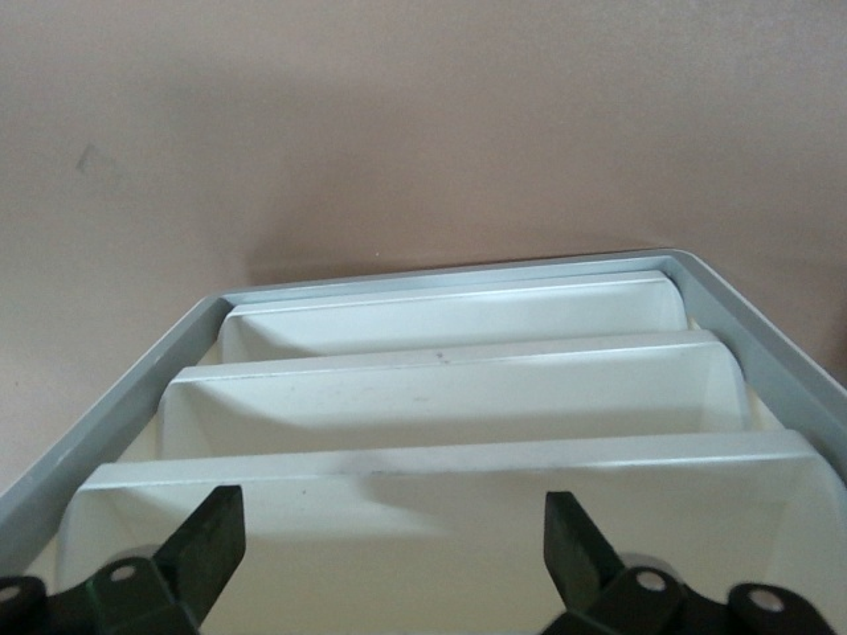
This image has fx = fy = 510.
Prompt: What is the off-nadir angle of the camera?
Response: 29°

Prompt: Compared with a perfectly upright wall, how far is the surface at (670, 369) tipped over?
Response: 88°

